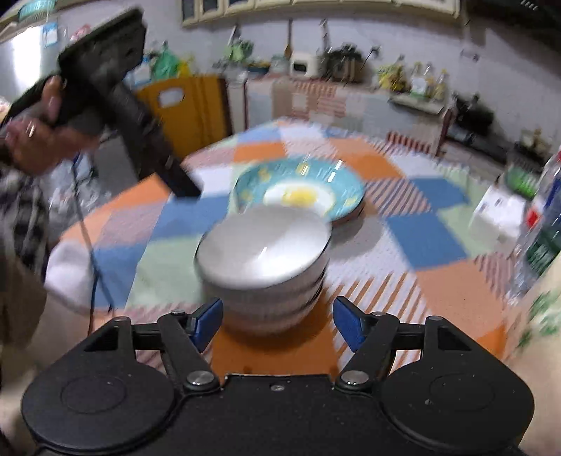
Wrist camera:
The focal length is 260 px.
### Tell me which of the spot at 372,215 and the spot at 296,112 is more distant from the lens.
The spot at 296,112 is more distant.

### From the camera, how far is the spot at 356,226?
Maybe 15.6 inches.

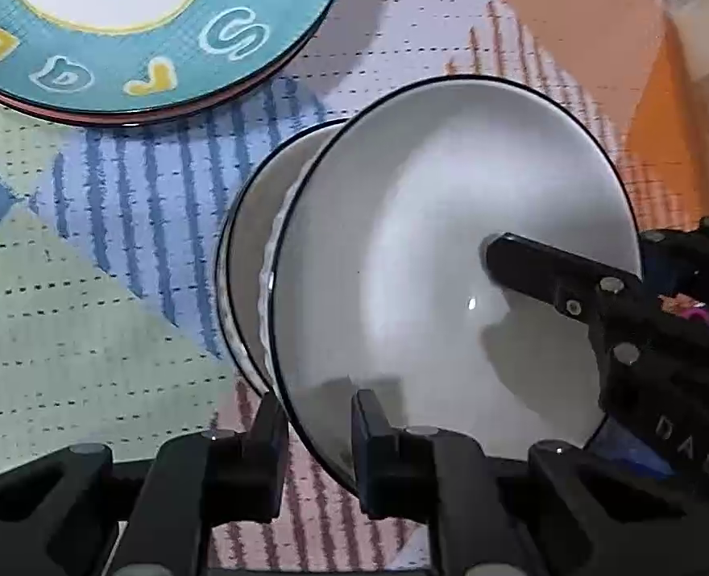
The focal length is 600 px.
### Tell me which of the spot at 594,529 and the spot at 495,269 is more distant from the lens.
The spot at 495,269 is more distant.

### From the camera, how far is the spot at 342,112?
Maybe 11.2 inches.

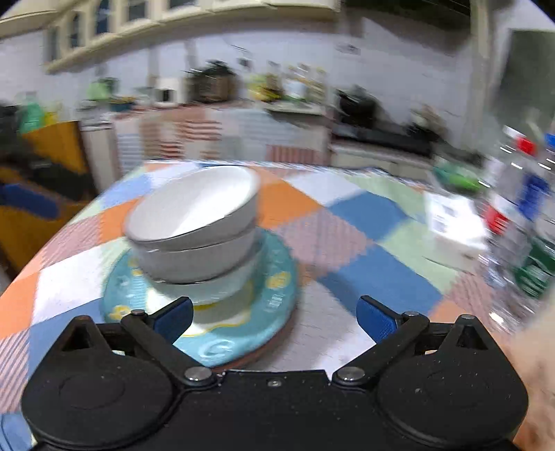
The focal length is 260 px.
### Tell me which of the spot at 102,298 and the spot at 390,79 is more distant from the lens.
The spot at 390,79 is more distant.

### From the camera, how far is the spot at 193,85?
Maybe 55.8 inches.

